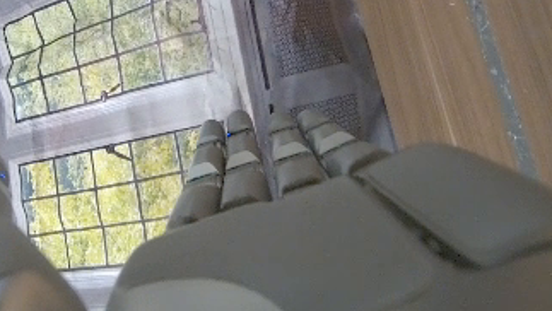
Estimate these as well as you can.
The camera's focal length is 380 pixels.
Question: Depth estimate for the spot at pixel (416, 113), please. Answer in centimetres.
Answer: 47.9 centimetres

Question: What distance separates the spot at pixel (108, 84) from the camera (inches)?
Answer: 20.3 inches

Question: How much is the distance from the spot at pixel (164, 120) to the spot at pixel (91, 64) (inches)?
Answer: 5.6 inches

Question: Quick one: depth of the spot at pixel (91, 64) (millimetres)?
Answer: 515 millimetres

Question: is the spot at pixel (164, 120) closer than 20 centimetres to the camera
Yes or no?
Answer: no

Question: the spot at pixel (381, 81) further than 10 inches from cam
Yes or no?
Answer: yes

